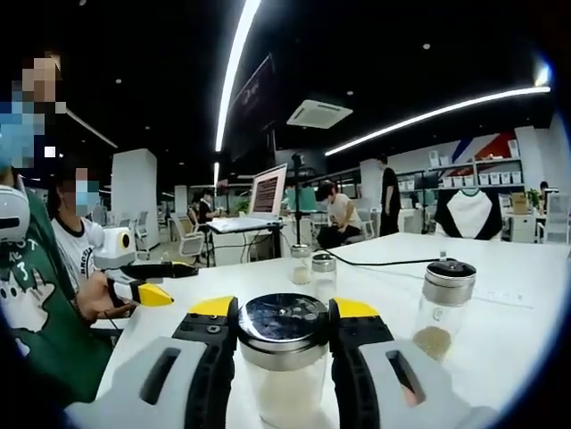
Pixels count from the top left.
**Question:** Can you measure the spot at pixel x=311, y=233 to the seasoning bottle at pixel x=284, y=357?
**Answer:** They're about 2.43 m apart.

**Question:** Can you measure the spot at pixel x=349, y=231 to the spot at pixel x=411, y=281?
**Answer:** They're about 1.98 m apart.

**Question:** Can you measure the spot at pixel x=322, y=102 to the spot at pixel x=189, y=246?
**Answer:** They're about 2.91 m apart.

